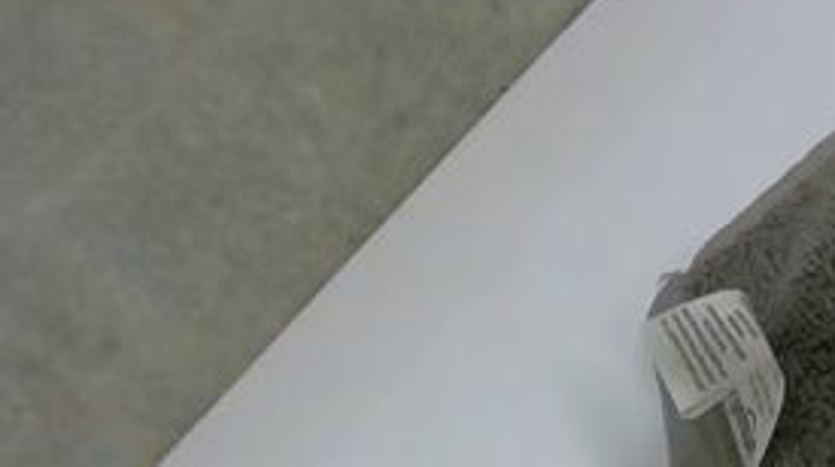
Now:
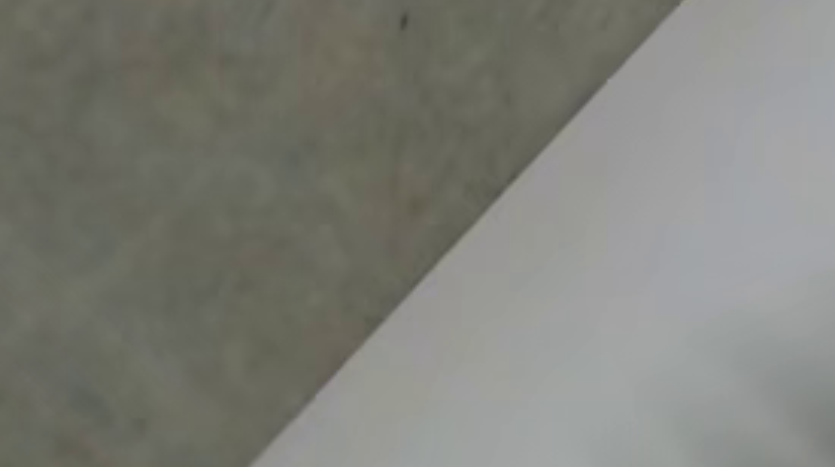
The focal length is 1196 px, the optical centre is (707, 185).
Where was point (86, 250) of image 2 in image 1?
[48, 161]
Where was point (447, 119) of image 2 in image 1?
[433, 27]
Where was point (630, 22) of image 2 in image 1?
out of view
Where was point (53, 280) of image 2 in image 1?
[13, 193]
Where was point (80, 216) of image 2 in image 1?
[41, 125]
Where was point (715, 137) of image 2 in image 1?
[722, 46]
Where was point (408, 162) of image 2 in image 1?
[391, 72]
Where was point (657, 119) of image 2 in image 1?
[658, 28]
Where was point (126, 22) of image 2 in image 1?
out of view
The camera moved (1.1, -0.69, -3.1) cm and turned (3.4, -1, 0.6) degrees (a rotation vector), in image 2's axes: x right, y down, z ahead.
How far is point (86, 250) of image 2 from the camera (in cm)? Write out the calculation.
In image 1: (48, 161)
Lens distortion: small
Corrected for the turn = (48, 161) rotated by (-3.4, 1, -0.6) degrees = (75, 239)
Disparity in x = 75 − 86 = -11 px
Pixels from centre = 75 − 707 = -632 px
Depth = (focal length × move right − pixels from centre × move ahead) ÷ disparity = (1196 × 1.1 − (-632) × (-3.1)) ÷ (-11) = (1315.6 − 1959.2) ÷ (-11) = -643.6 ÷ (-11) = 58.5 cm
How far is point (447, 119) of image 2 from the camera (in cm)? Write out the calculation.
In image 1: (433, 27)
Lens distortion: small
Corrected for the turn = (433, 27) rotated by (-3.4, 1, -0.6) degrees = (455, 102)
Disparity in y = 102 − 119 = -17 px
Pixels from centre = 102 − 185 = -83 px
Depth = (focal length × move down − pixels from centre × move ahead) ÷ disparity = (1196 × (-0.69) − (-83) × (-3.1)) ÷ (-17) = (-825.24 − 257.3) ÷ (-17) = -1082.54 ÷ (-17) = 63.7 cm
